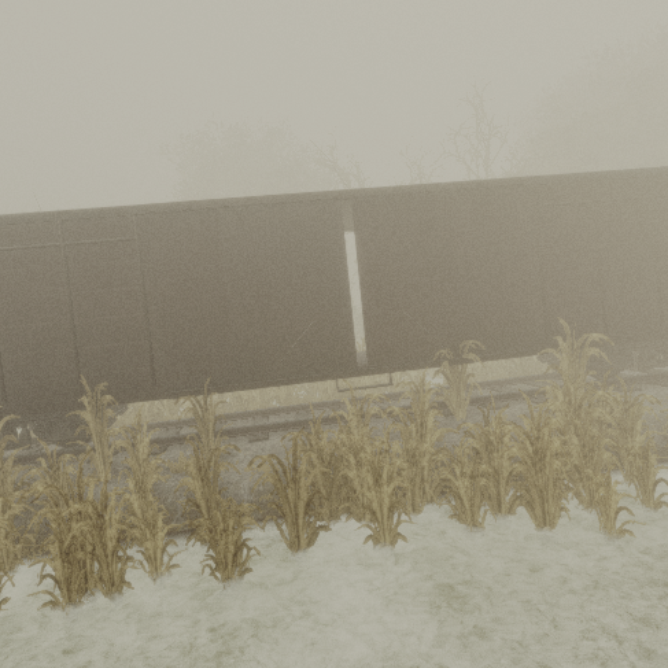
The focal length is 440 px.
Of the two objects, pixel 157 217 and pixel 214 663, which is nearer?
pixel 214 663

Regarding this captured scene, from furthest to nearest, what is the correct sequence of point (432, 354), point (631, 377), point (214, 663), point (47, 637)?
point (631, 377) → point (432, 354) → point (47, 637) → point (214, 663)

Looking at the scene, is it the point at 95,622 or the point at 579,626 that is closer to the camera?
the point at 579,626

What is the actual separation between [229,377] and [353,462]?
10.3 ft

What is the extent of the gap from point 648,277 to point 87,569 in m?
11.4

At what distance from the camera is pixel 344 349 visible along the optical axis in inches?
343

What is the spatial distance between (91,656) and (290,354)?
5223 millimetres

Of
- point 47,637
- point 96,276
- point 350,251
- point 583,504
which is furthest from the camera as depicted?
point 350,251

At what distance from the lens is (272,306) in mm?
8464

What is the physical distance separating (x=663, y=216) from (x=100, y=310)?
1172 centimetres

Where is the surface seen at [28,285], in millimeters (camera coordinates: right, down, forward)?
(-5617, -886, 7797)

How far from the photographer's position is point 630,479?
7.27 m

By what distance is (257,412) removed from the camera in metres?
10.8

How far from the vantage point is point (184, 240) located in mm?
8193

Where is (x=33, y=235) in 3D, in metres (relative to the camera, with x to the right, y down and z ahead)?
(-5.52, -1.82, 7.78)

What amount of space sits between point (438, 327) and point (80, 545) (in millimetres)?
6952

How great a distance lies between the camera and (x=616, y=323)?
9606 mm

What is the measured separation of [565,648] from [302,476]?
3.31 meters

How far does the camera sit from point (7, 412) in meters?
7.82

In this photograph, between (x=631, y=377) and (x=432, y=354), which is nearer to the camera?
(x=432, y=354)

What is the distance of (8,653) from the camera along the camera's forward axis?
4.99 m

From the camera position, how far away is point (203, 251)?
27.1 ft

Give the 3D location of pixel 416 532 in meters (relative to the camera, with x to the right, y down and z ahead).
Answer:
(1.24, 3.03, 6.82)
